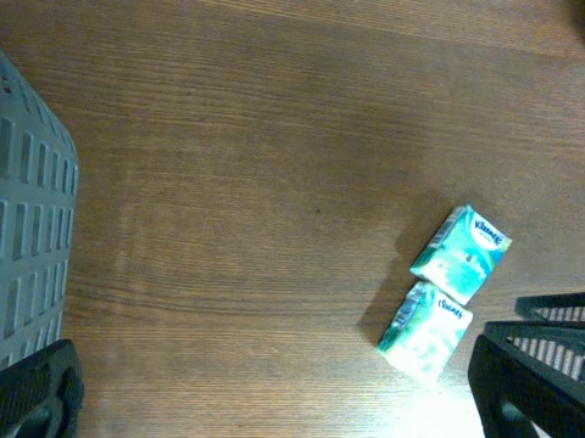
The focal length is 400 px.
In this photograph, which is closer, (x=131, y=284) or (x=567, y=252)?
(x=131, y=284)

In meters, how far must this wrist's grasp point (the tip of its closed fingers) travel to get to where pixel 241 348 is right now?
0.262

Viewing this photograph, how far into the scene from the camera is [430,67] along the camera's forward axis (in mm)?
381

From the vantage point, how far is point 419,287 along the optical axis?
0.356m

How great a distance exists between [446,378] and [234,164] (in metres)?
0.281

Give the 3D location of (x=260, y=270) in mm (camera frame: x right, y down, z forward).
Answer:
(-29, 45, 346)

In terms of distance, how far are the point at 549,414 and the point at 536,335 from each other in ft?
0.721

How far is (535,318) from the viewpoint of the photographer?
0.326 meters

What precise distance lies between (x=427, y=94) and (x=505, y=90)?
0.274ft

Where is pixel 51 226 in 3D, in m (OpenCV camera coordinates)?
(-0.152, 0.005, 0.242)

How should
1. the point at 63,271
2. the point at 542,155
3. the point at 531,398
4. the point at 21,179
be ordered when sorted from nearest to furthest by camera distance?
the point at 531,398 < the point at 21,179 < the point at 63,271 < the point at 542,155

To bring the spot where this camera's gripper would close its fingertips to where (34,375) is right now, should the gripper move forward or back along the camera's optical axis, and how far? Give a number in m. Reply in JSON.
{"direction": "back", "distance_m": 0.018}

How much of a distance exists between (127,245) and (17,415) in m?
0.268

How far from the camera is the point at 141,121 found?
0.331 meters

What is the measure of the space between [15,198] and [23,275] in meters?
0.044

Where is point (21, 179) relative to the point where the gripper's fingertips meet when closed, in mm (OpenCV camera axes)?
(-124, -53, 86)

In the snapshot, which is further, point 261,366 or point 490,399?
point 261,366

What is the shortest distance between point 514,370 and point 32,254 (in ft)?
0.732

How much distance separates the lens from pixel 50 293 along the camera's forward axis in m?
0.259

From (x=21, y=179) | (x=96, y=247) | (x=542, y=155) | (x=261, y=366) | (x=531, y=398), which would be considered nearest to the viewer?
(x=531, y=398)

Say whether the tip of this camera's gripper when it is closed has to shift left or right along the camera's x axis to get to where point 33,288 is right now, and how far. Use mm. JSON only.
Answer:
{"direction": "left", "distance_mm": 143}

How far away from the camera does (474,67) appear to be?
1.277 ft

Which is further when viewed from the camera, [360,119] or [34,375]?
[360,119]

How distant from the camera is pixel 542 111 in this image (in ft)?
1.320

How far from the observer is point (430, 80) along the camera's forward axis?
0.380 meters

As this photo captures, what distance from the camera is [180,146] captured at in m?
0.336

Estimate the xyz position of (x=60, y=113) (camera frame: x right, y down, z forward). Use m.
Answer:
(-0.192, -0.087, 0.319)
